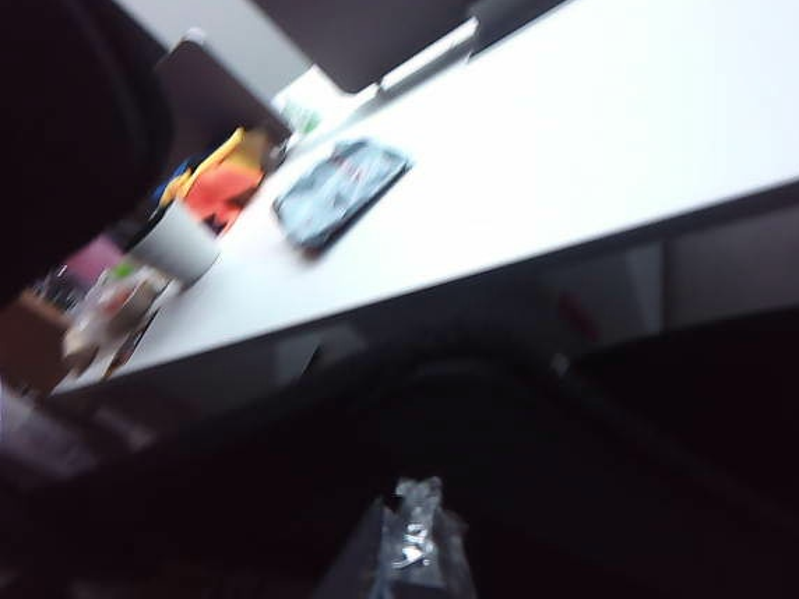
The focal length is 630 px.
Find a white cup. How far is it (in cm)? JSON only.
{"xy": [175, 243], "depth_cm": 139.5}
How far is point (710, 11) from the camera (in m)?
0.69
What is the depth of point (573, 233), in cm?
56.2
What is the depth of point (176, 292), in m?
1.48
